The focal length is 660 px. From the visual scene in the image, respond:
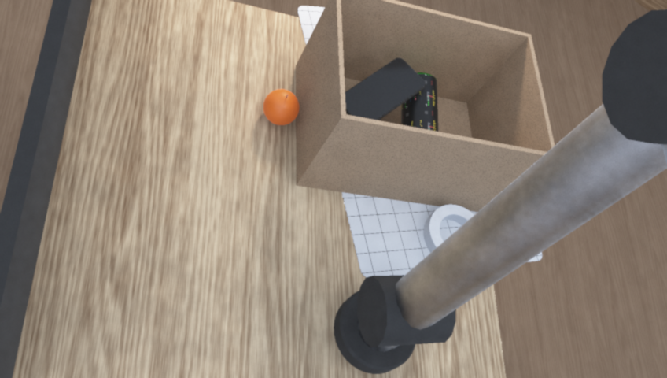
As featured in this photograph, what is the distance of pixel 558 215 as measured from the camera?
2.109 ft

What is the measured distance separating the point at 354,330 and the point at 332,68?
0.409m

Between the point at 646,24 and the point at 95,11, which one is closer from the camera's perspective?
the point at 646,24

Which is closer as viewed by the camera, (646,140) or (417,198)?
(646,140)

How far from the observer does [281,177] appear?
1.147m

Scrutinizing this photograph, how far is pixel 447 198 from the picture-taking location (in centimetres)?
120.8

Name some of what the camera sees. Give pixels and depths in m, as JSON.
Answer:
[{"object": "phone", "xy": [384, 90], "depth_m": 1.153}]

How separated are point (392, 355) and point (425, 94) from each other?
45.5 cm

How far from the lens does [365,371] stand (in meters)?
1.032

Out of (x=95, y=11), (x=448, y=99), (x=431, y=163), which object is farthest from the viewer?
(x=448, y=99)

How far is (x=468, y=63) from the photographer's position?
4.153ft

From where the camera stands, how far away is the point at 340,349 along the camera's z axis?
1.032 m

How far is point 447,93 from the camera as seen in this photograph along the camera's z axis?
1350mm

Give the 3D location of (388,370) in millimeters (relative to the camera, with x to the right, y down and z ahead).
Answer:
(85, 281, 1028)

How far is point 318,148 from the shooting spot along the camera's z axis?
105.1 centimetres

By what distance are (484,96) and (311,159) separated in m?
0.432

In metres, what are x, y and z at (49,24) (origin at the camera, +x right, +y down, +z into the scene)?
(-0.347, -0.201, 0.810)

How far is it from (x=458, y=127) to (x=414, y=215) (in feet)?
0.788
